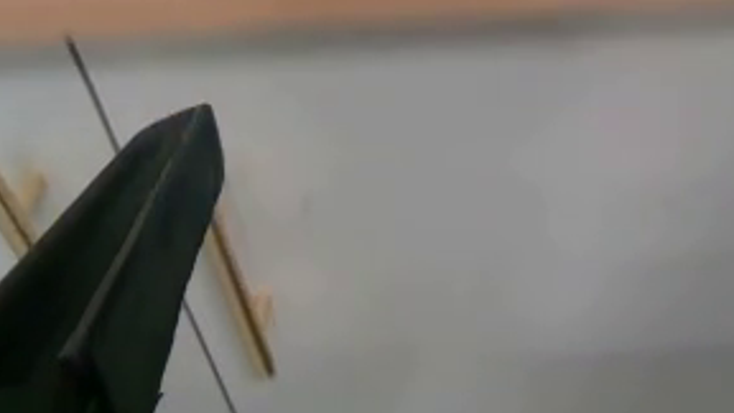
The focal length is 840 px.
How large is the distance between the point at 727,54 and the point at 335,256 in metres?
0.19

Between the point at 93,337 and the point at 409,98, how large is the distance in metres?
0.23

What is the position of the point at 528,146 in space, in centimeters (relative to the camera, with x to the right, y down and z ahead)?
(6.6, -2.4, 32.6)

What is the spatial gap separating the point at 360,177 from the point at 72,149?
4.33 inches

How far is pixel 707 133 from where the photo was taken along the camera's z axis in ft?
1.05

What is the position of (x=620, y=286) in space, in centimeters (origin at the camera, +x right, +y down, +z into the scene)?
(12.8, 4.0, 40.4)

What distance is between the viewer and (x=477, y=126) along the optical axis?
0.32m

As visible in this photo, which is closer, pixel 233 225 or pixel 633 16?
pixel 633 16

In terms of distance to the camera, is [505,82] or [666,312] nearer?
[505,82]

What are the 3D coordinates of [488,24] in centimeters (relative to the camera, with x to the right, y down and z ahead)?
(4.1, -6.2, 27.5)

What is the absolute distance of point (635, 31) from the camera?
278 mm

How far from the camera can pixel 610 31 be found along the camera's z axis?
0.28m

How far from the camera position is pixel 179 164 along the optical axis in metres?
0.11

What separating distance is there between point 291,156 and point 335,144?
0.02 m

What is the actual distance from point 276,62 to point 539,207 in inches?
5.29

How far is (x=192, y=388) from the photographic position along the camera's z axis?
1.554 ft

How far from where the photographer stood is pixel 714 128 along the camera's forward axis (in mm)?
319

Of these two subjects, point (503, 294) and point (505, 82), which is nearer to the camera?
point (505, 82)

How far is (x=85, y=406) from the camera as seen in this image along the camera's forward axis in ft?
0.28

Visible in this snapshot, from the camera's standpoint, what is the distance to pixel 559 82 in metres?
0.30

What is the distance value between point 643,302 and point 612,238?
60mm
